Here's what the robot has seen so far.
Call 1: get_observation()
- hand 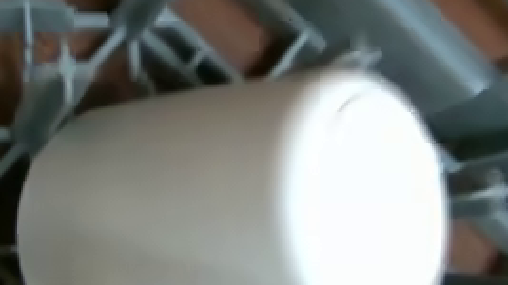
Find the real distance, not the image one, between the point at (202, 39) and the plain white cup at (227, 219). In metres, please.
0.134 metres
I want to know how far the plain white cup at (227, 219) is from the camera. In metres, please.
0.122 metres
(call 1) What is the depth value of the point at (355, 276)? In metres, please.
0.122 metres
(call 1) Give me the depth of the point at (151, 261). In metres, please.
0.130 metres
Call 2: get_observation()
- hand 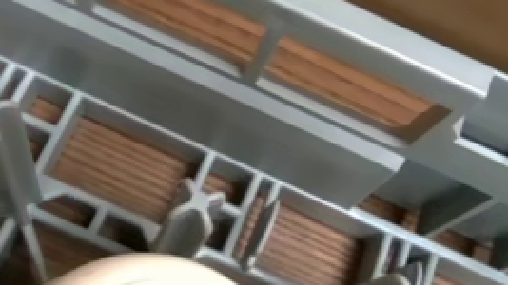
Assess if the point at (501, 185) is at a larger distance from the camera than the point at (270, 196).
no
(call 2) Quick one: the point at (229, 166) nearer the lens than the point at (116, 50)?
no
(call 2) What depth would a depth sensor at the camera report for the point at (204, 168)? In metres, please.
0.220 metres
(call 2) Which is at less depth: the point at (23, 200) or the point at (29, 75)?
the point at (23, 200)
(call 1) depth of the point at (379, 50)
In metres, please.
0.233 metres
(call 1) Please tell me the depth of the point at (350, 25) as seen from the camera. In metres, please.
0.231 metres
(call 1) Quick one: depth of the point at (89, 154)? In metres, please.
0.146 metres
